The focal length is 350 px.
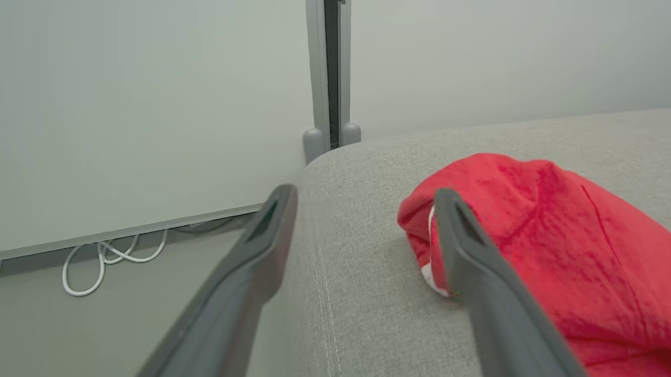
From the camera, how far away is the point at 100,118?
1.940 ft

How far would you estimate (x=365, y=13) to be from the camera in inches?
23.08

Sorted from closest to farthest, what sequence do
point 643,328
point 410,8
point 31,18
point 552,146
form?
point 643,328 → point 552,146 → point 31,18 → point 410,8

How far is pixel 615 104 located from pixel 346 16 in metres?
0.761

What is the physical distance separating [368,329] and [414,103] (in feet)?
1.868

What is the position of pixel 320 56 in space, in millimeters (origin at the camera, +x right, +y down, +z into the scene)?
(-27, -234, 617)

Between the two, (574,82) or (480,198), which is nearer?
(480,198)

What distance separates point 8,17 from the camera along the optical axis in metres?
0.483

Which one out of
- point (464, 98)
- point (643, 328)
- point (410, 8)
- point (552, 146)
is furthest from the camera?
point (464, 98)

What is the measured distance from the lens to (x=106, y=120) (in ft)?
1.953

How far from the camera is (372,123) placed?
72.4cm

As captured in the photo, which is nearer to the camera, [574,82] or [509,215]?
[509,215]

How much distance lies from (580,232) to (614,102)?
90.3 centimetres

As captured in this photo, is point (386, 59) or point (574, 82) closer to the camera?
point (386, 59)

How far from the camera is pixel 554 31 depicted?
2.189 ft

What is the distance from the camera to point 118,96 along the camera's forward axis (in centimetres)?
57.8

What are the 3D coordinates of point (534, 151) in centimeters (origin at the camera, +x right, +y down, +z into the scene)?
(22.7, -4.3, 37.7)

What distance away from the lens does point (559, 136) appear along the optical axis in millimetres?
407

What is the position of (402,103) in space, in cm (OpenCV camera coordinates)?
(13.8, -17.7, 70.7)

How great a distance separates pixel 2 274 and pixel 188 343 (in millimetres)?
952

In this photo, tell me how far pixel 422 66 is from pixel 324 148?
10.13 inches

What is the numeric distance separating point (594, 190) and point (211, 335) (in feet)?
0.738

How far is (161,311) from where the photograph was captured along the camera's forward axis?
0.663 metres
